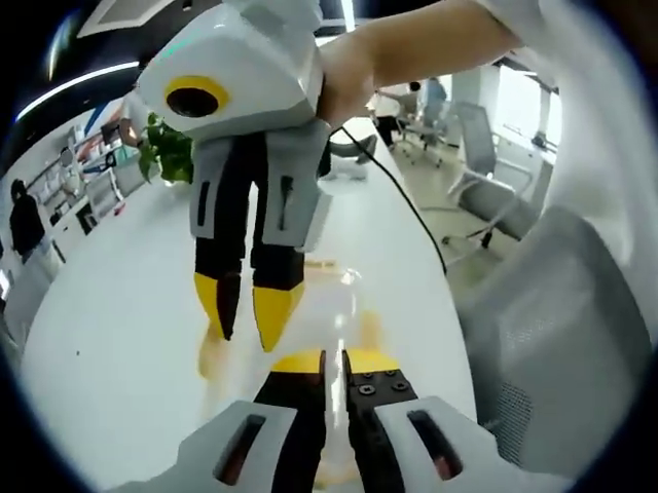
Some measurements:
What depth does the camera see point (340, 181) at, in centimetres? Estimated at 50.8 cm.
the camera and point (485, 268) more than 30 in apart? yes
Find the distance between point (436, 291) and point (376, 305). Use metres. About 0.082 m apart.
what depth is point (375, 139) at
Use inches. Approximately 21.9 in.
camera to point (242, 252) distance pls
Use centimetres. Depth: 13.5 cm.
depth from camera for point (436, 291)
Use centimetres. Looks like 25.2 cm.
